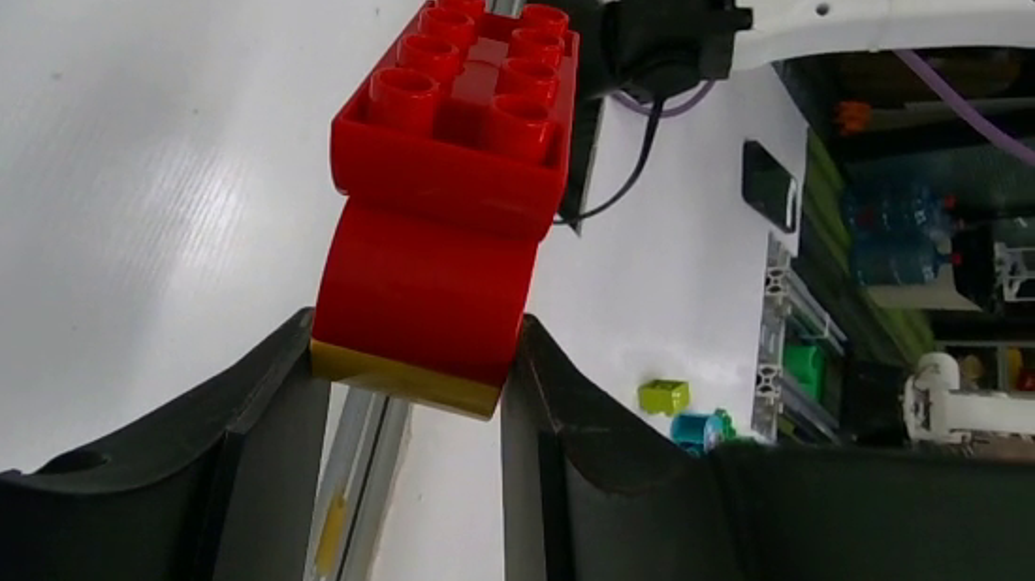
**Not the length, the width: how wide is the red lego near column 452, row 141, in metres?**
0.034

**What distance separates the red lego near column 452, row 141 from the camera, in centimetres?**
11.2

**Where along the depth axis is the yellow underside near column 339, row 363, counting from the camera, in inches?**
4.7

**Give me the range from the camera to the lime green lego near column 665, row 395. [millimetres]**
619

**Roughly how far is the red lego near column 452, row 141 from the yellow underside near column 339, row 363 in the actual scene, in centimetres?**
4.0

